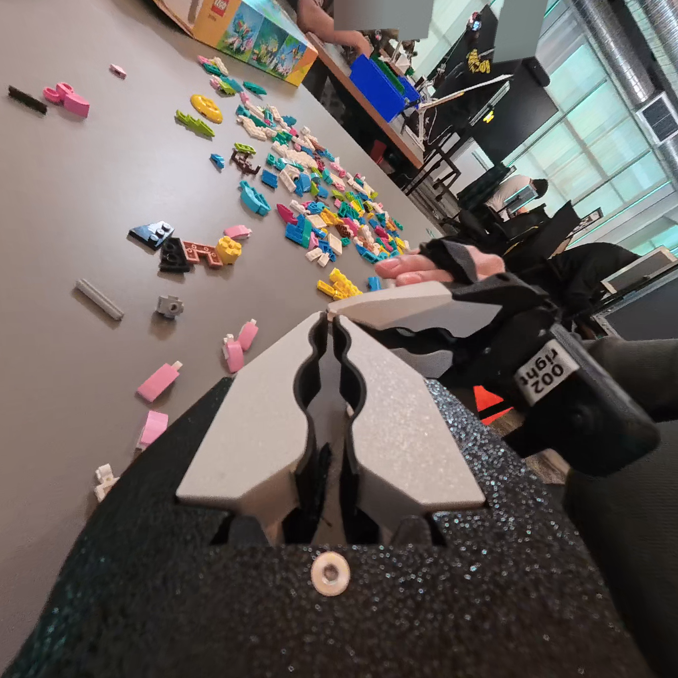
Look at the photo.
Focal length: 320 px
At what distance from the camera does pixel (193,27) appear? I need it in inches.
approximately 15.3 in
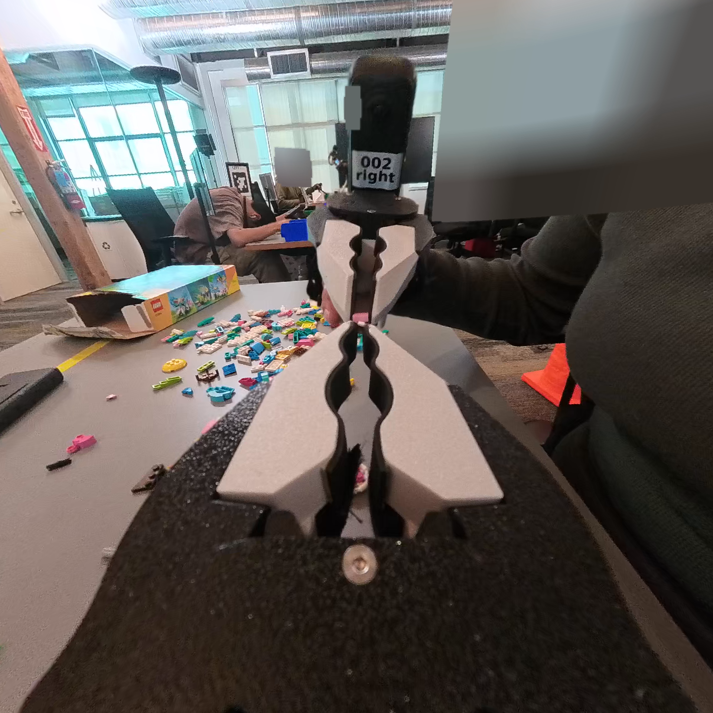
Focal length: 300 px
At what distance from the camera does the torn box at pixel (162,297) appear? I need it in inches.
approximately 21.3 in
